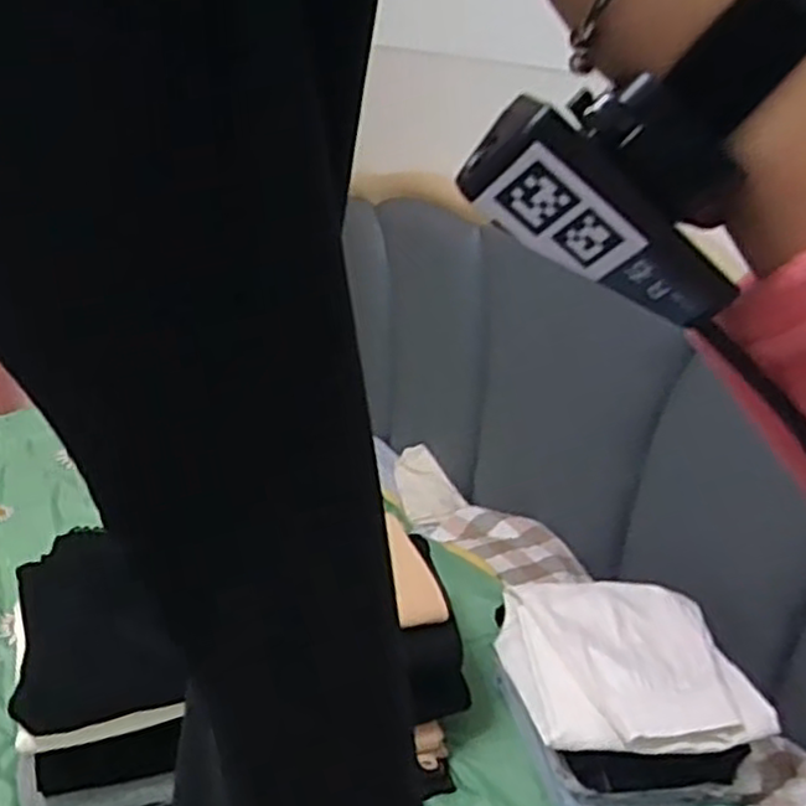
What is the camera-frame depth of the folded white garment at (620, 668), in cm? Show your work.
Opposite edges: (504, 591), (780, 730)
Real size across the line of sight ≈ 42.6 cm
Apparent size = √((780 - 504)² + (730 - 591)²) = 309 px
Focal length ≈ 810 px
Distance from the camera = focal length × real size / apparent size = 810 × 42.6 / 309 = 111.7 cm
